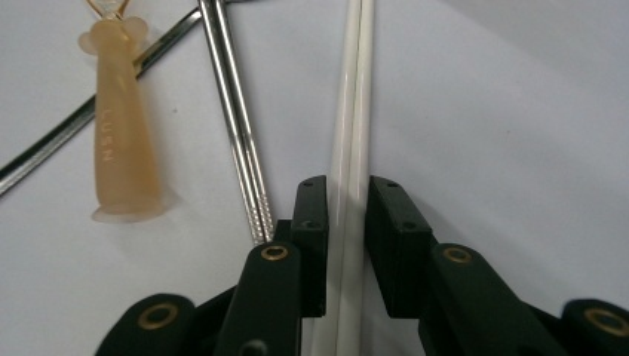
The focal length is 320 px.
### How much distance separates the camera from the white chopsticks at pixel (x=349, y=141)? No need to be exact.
0.12 metres from the camera.

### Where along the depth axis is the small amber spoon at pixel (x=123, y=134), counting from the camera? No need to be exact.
Around 0.11 metres.

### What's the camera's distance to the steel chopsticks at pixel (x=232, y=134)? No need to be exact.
I'd say 0.12 metres.

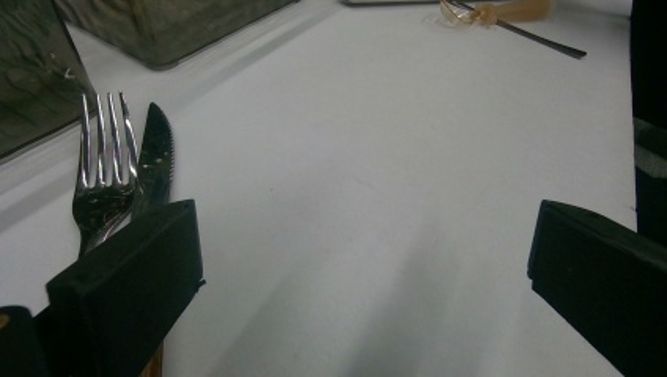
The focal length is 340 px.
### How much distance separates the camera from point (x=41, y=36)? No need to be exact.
0.14 metres from the camera.

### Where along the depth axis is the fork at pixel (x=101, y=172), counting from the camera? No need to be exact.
Around 0.15 metres.

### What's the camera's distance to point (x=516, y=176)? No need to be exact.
I'd say 0.19 metres.

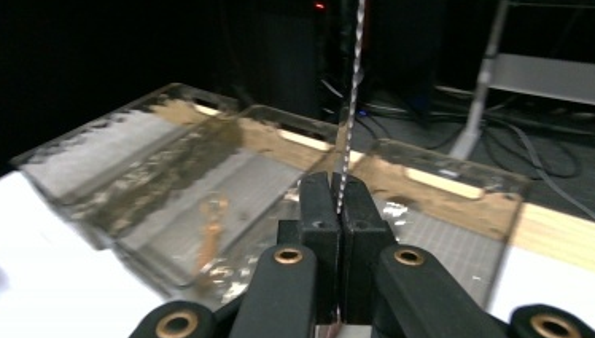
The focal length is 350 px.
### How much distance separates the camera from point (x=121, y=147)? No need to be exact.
0.54 metres from the camera.

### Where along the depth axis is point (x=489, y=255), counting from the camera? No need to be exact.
Around 0.35 metres.

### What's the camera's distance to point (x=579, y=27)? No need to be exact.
I'd say 1.47 metres.

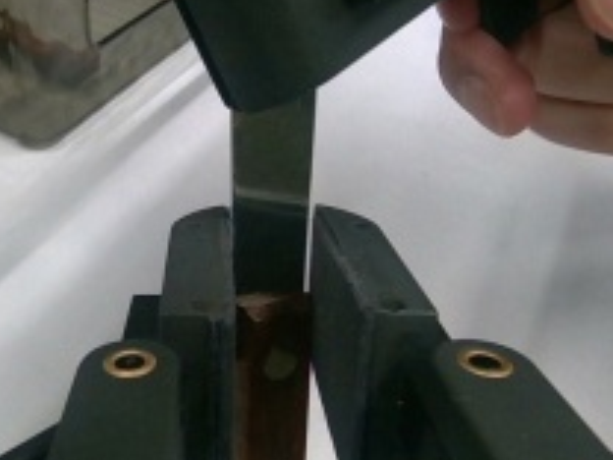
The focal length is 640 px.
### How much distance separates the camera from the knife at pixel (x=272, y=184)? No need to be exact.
0.10 metres from the camera.

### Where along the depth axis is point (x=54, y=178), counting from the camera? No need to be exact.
Around 0.24 metres.

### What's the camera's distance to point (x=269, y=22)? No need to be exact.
I'd say 0.10 metres.

